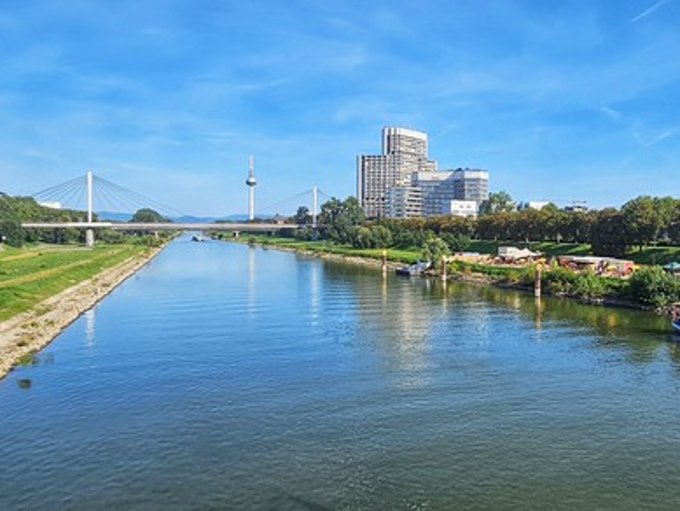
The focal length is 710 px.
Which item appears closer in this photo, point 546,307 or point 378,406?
point 378,406

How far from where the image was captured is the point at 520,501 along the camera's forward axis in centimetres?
2231

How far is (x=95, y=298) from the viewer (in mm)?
82256

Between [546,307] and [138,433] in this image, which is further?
[546,307]

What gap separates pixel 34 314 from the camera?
6567cm

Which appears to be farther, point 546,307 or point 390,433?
point 546,307

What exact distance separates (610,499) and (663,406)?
12186 millimetres

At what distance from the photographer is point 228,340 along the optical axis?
2067 inches

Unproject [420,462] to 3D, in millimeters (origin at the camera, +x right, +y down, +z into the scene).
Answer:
(3012, 7640, 26006)

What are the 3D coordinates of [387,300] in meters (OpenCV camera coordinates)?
(5.40, 4.92, 78.30)

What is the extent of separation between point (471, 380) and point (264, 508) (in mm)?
18110

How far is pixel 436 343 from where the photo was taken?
49698mm

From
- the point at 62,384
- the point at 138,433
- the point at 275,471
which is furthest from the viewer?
the point at 62,384

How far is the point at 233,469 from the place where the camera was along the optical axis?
85.7 feet

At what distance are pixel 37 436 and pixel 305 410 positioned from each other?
34.9ft

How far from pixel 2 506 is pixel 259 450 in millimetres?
8227

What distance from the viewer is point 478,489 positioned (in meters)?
23.5

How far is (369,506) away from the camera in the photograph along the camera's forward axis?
73.7 ft

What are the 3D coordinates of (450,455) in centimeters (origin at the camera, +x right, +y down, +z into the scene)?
(421, 760, 2657)

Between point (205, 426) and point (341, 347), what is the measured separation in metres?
18.8

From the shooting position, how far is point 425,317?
63.6 metres

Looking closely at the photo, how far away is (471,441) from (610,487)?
639 cm

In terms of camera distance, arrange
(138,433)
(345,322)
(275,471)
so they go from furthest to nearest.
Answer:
(345,322)
(138,433)
(275,471)
